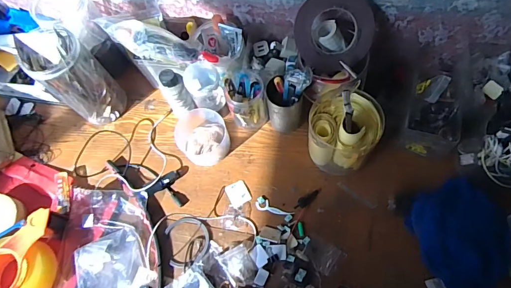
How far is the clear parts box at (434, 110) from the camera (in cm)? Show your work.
Edge pixels: (436, 74), (436, 156)
True span ≈ 15.1 cm
Span in the image = 156 - 74 = 82 px
Focal length ≈ 360 px
Depth = focal length · true span / span in the image = 360 · 15.1 / 82 = 66.3 cm
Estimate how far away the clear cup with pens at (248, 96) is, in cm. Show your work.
Edge pixels: (241, 69), (249, 130)
True span ≈ 11.6 cm
Span in the image = √((249 - 241)² + (130 - 69)²) = 62 px
Depth = focal length · true span / span in the image = 360 · 11.6 / 62 = 67.4 cm
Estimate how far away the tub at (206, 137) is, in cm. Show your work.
Edge pixels: (202, 108), (202, 166)
True span ≈ 11.4 cm
Span in the image = 166 - 108 = 58 px
Depth = focal length · true span / span in the image = 360 · 11.4 / 58 = 70.8 cm
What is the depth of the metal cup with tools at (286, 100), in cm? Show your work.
Edge pixels: (282, 75), (288, 132)
True span ≈ 10.7 cm
Span in the image = √((288 - 282)² + (132 - 75)²) = 57 px
Depth = focal length · true span / span in the image = 360 · 10.7 / 57 = 67.6 cm
